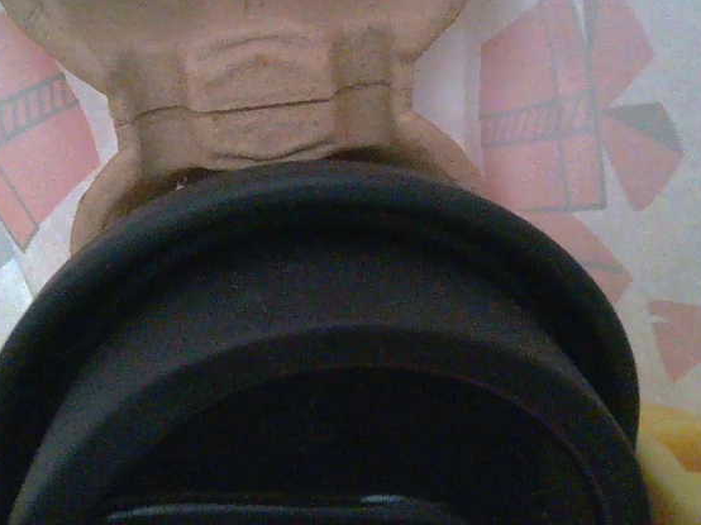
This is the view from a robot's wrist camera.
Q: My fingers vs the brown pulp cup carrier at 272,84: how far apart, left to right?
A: 0.9 cm left.
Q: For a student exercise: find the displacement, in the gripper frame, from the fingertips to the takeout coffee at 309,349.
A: Estimate: 0.2 cm left, 3.8 cm up and 2.8 cm back.
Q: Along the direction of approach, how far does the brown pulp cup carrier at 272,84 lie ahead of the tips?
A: The brown pulp cup carrier at 272,84: 3.8 cm.
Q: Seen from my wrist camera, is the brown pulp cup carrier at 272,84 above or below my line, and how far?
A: 5.4 cm up in the tool frame.
